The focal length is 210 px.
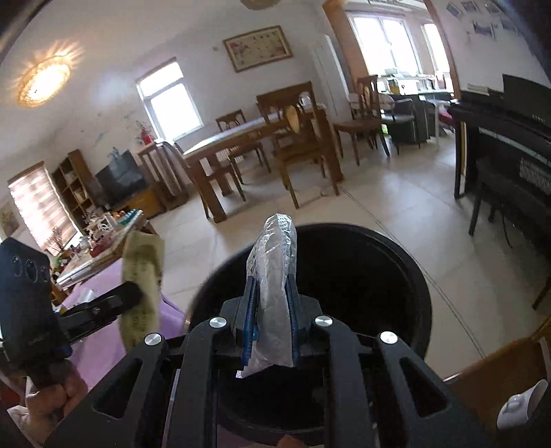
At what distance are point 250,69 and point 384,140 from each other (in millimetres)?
2186

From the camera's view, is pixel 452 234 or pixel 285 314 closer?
pixel 285 314

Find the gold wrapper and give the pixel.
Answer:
(141, 276)

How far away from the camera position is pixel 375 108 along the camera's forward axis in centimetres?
188.7

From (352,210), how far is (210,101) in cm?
269.5

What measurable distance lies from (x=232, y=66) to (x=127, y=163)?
2.27m

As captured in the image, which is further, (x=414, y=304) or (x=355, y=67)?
(x=355, y=67)

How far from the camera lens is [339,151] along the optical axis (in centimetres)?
250.8

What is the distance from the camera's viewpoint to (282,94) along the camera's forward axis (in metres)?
1.25

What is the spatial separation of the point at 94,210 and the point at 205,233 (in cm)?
292.5

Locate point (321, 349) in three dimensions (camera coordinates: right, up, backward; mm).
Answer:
(18, -44, -69)

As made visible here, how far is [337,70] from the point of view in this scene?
230.1 cm

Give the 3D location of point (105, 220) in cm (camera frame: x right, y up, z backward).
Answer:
(-190.2, 12.0, -188.1)

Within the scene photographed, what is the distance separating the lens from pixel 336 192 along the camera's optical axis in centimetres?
174.9

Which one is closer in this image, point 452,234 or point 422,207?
point 452,234

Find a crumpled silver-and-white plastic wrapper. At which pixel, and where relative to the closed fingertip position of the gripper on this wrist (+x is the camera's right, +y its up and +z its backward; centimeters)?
[274, 272], offset (0.0, 1.6, 2.5)

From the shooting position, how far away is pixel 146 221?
7.079ft

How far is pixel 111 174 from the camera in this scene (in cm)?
283.9

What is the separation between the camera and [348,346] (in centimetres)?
6.4
